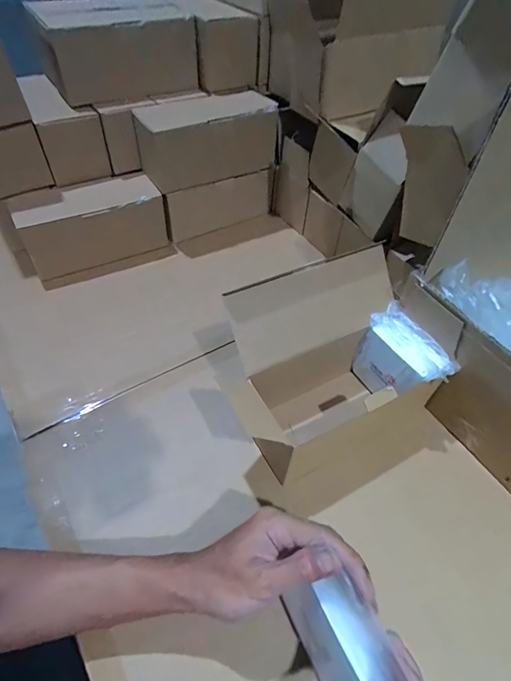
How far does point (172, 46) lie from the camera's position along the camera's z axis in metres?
0.77

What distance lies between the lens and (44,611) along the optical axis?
0.29 metres

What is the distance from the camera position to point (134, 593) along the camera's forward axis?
0.30 meters

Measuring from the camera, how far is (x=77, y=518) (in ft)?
1.30

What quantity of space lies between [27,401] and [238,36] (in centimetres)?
63.3

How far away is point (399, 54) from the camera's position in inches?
21.83

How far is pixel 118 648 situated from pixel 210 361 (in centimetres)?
31.9

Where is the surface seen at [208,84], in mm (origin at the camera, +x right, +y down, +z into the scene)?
(-82, -453, 686)

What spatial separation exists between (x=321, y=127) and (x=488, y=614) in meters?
0.63

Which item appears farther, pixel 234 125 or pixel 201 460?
pixel 234 125

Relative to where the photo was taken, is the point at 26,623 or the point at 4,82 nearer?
the point at 26,623

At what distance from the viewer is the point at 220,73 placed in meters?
0.67

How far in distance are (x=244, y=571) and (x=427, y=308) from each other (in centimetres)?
34.7

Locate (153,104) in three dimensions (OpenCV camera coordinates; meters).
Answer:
(-0.163, -0.378, 0.622)

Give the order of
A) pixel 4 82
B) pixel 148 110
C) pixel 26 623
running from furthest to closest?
pixel 148 110
pixel 4 82
pixel 26 623

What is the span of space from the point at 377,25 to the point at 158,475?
63.5 centimetres

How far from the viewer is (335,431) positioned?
0.47m

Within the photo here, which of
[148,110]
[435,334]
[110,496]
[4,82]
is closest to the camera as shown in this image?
[110,496]

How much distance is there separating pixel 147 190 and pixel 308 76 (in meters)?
0.30

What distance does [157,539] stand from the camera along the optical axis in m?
0.39

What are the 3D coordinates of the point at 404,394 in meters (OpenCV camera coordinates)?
(0.193, 0.071, 0.502)

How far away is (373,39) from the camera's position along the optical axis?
523mm

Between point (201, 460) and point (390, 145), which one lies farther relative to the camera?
point (390, 145)
